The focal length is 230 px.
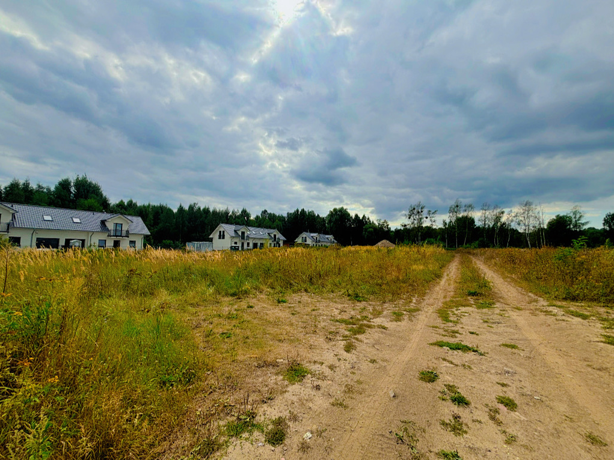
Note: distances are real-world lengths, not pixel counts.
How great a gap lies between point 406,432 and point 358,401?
1.93 feet

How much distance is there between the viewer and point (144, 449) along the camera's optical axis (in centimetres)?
200

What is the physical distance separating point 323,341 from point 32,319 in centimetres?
402

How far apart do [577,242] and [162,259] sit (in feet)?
58.6

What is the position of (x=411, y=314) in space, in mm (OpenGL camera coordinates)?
(2830, -2325, -6274)

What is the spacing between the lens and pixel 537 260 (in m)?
12.6

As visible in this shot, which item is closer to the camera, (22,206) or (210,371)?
(210,371)

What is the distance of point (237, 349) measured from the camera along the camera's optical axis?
12.7ft

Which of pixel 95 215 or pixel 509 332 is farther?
pixel 95 215

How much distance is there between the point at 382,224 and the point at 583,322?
76.1 meters

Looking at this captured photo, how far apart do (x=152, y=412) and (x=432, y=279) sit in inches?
471

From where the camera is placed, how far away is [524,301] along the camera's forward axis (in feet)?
25.1

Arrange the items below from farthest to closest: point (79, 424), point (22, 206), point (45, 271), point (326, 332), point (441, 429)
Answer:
point (22, 206) → point (45, 271) → point (326, 332) → point (441, 429) → point (79, 424)

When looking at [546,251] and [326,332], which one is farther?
[546,251]

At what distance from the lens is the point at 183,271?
8932mm

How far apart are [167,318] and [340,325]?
356cm

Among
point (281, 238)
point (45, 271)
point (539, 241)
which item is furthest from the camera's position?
point (281, 238)

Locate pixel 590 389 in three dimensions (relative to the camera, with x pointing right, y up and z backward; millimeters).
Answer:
(3752, -2122, -3066)

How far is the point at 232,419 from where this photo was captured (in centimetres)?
239

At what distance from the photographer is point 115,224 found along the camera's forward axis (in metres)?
36.9

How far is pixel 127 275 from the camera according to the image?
23.8 ft

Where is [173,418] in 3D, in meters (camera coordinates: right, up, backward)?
(-1.34, -1.90, -2.32)

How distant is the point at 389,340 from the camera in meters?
4.55
